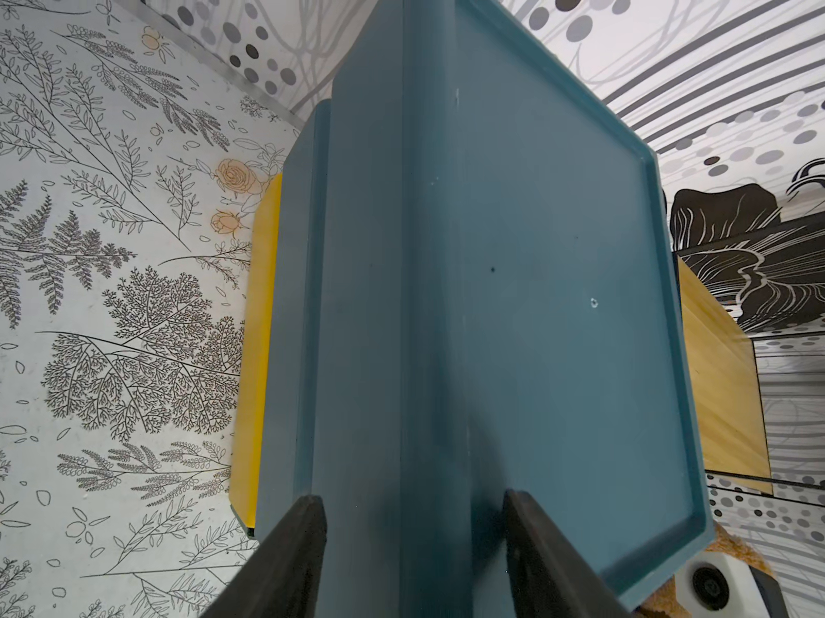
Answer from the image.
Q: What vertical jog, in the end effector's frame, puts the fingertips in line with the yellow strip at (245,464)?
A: down 80 millimetres
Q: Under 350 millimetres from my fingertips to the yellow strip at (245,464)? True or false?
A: true
